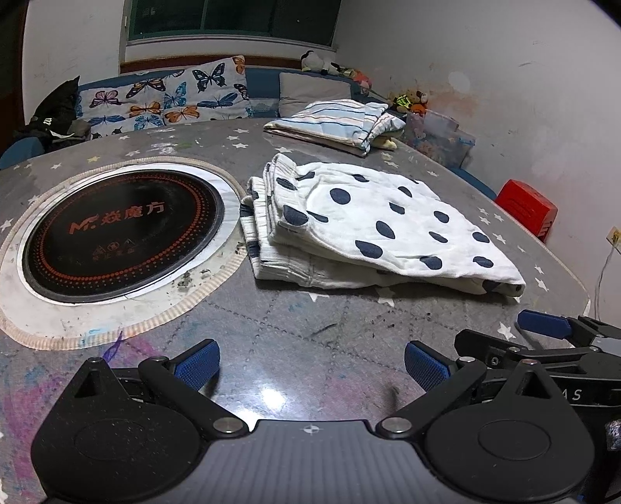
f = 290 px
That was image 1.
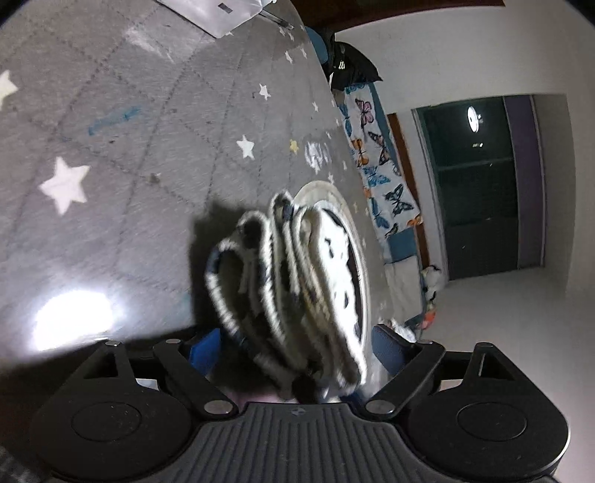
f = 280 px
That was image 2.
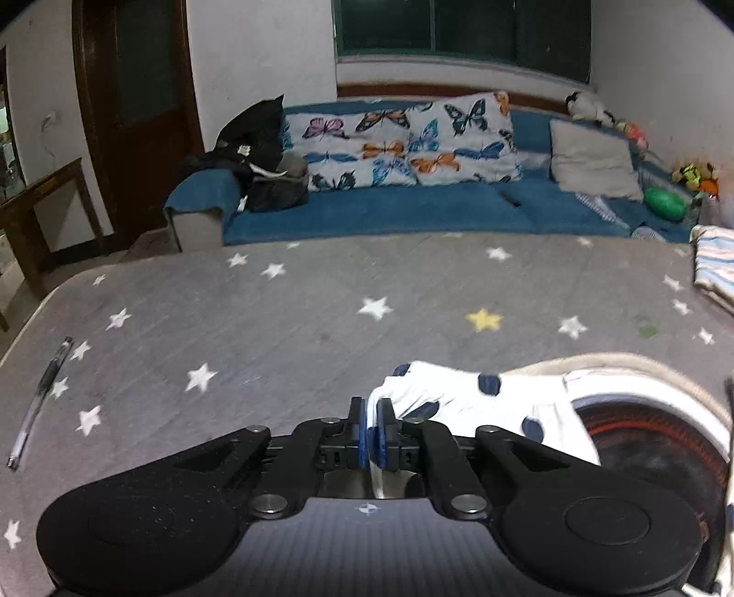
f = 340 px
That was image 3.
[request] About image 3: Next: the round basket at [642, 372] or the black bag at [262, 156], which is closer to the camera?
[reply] The round basket.
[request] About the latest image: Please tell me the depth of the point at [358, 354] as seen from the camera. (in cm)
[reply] 22.6 cm.
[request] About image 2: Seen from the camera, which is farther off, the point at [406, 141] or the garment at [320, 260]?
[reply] The point at [406, 141].
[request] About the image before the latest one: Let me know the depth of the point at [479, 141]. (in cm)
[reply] 223.3 cm.
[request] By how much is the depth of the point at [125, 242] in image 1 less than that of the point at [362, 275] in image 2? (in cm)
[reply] 27.9 cm.
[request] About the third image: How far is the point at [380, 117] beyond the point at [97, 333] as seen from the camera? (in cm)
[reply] 116.7 cm.
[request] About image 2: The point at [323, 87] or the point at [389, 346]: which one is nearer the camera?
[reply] The point at [389, 346].
